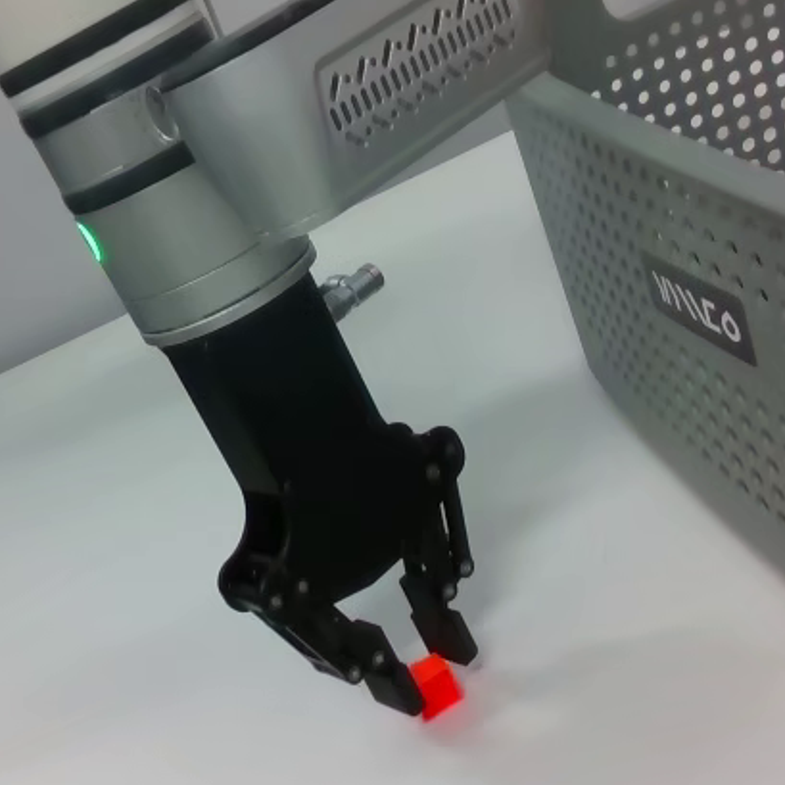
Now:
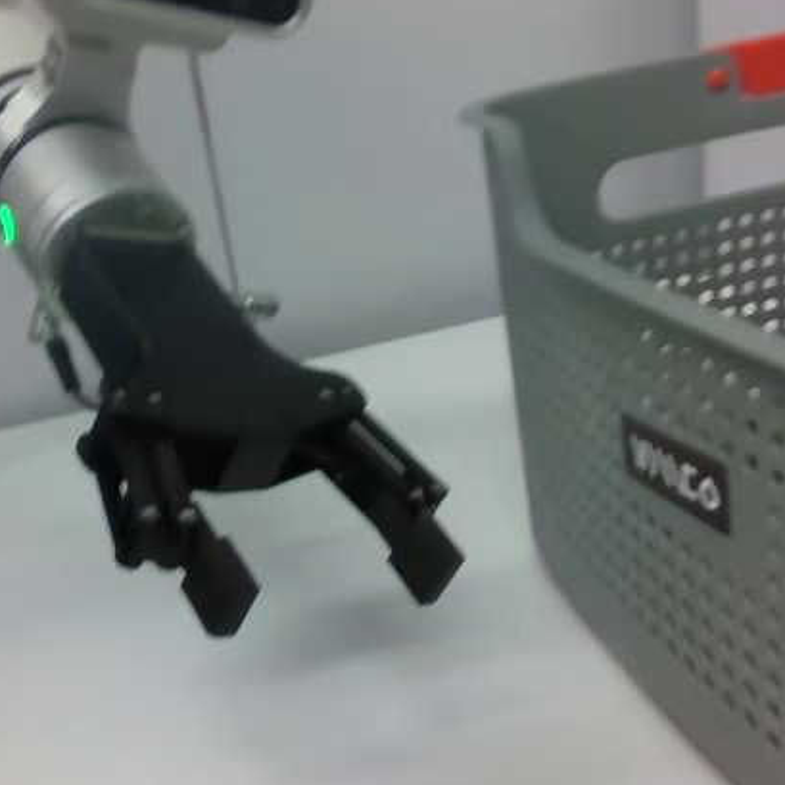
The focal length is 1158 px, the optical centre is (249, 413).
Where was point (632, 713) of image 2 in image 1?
[703, 530]
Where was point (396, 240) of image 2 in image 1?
hidden
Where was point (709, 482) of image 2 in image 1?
[727, 316]
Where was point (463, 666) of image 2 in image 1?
[535, 512]
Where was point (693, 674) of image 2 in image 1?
[750, 494]
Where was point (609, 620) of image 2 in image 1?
[667, 446]
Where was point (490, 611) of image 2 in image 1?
[555, 450]
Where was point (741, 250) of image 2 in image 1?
[760, 25]
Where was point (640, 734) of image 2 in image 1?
[712, 551]
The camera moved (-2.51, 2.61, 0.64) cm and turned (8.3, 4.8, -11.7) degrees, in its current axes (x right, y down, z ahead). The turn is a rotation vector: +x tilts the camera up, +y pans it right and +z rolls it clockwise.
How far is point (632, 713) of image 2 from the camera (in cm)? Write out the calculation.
In image 1: (703, 530)
Lens distortion: small
With the camera's turn undone = (703, 530) rotated by (-8.3, -4.8, 11.7) degrees = (557, 778)
Disparity in x = 557 − 632 = -75 px
Pixels from centre = 557 − 249 = 308 px
Depth = (focal length × move right − pixels from centre × move ahead) / disparity = (1158 × (-2.51) − 308 × 0.64) / (-75) = (-2906.58 − 197.12) / (-75) = -3103.7 / (-75) = 41.4 cm
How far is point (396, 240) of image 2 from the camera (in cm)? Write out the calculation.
In image 1: hidden, so can't triangulate
Depth ≈ 86.0 cm
